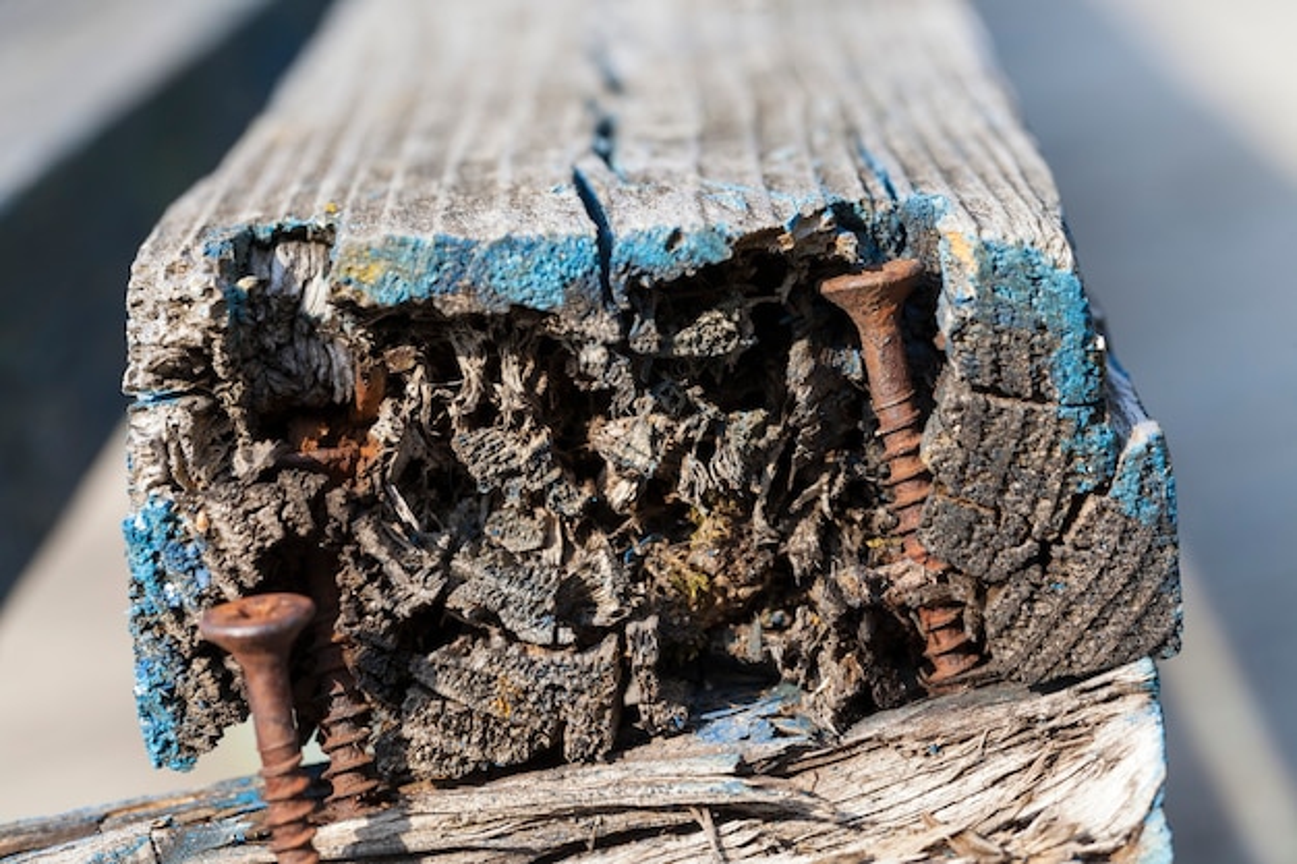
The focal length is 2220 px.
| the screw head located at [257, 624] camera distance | 18 centimeters |
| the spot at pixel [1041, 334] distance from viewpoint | 18 centimeters |
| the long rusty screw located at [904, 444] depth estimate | 19 centimeters |
